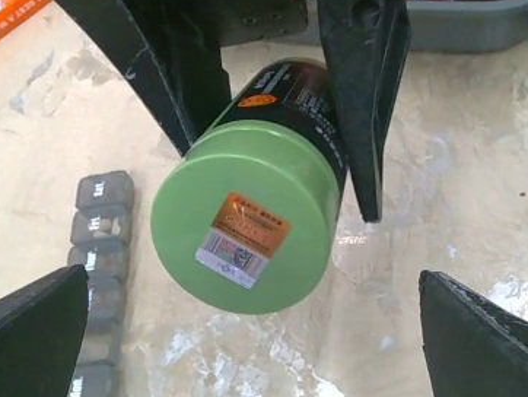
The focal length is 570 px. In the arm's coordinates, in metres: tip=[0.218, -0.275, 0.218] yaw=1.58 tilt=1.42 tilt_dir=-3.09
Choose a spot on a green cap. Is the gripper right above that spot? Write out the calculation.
Green cap: at (242, 215)
Going straight down, the gripper lands at: (265, 304)
Gap right in the image ≈ 0.000 m
Gap up in the image ≈ 0.016 m
Image right, in the arm's axes = (cos(yaw), sin(yaw)) = (cos(1.58), sin(1.58)) = (-0.009, 1.000)
Image up, in the arm's axes = (-sin(yaw), cos(yaw)) = (-1.000, -0.009)
Move = gap right × image right + gap up × image up = 0.000 × (-0.009, 1.000) + 0.016 × (-1.000, -0.009) = (-0.016, 0.000) m
Target = tip + move = (0.218, -0.275) + (-0.016, 0.000) = (0.202, -0.275) m
Length of the move = √((-0.016)² + 0.000²) = 0.016 m
Lined up (within 0.02 m)? 0.016 < 0.02, so yes
